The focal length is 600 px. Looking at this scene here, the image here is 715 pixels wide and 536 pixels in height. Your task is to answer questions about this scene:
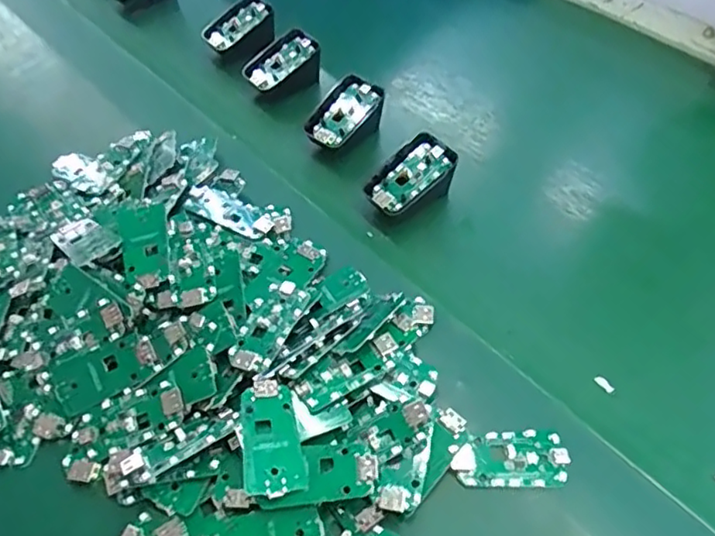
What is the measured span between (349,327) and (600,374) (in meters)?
0.162

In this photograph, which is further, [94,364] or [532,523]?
[94,364]

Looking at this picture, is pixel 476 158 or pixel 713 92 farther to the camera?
pixel 713 92

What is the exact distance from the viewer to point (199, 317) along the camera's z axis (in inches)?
14.88

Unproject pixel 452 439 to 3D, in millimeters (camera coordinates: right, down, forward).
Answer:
(54, 97, 341)

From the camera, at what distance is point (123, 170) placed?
0.477m

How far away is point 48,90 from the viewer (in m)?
0.767

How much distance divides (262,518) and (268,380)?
0.243 ft

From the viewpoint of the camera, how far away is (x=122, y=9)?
67.3cm

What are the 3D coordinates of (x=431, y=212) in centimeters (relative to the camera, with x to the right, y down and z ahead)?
(5.8, -4.4, 47.3)

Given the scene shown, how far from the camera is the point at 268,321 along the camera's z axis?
374 mm

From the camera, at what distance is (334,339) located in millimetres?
365

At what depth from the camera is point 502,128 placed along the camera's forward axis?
0.544m

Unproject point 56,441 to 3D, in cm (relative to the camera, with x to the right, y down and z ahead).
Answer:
(-17.9, 10.3, 35.7)

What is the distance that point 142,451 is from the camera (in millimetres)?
343

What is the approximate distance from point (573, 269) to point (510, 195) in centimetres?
8.3

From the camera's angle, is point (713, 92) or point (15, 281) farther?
point (713, 92)

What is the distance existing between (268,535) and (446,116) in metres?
0.381

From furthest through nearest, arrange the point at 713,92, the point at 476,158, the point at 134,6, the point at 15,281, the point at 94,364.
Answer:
1. the point at 134,6
2. the point at 713,92
3. the point at 476,158
4. the point at 15,281
5. the point at 94,364

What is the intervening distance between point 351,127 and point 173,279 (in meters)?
0.201

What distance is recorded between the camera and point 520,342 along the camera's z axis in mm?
398

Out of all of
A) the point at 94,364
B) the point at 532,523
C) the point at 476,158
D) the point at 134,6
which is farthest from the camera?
the point at 134,6

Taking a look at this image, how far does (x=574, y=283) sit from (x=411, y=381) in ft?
0.587
